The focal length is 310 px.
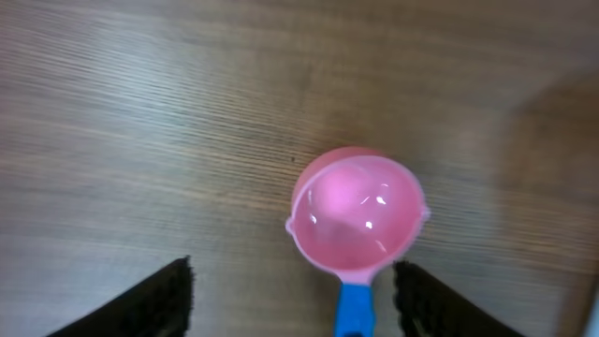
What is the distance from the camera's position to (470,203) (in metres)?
0.221

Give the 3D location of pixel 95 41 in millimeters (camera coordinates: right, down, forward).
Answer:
(-126, -78, 184)

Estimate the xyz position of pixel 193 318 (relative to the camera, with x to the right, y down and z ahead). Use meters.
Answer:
(-0.075, 0.105, 0.212)

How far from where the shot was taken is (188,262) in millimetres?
207

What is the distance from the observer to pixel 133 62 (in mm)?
188

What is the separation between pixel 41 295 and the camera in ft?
0.657

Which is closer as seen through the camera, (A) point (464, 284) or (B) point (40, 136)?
(B) point (40, 136)

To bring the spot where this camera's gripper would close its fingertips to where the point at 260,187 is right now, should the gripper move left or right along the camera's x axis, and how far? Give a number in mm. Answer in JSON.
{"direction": "left", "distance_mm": 26}

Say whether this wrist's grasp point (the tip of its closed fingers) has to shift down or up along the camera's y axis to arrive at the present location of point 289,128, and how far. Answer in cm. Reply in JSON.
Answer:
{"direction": "up", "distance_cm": 6.1}

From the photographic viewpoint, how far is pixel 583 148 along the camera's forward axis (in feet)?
0.734

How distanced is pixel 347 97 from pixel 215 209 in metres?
0.116

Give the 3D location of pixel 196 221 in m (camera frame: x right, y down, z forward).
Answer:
(-0.070, 0.035, 0.204)

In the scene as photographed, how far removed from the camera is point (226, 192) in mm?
204

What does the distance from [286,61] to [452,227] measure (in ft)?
0.547

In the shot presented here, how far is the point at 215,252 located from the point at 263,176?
6.2cm

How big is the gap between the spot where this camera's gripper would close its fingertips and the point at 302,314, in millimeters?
143

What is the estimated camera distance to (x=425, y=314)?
78mm

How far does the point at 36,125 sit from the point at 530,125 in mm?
332

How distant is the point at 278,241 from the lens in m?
0.211

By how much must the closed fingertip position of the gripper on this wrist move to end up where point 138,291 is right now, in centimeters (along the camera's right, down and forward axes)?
(-3.7, -0.5, -2.5)

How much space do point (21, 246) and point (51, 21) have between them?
144 millimetres

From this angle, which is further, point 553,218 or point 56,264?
point 553,218

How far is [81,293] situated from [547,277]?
0.342 meters

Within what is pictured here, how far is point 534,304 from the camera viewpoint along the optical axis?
0.237 m

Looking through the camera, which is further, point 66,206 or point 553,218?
point 553,218
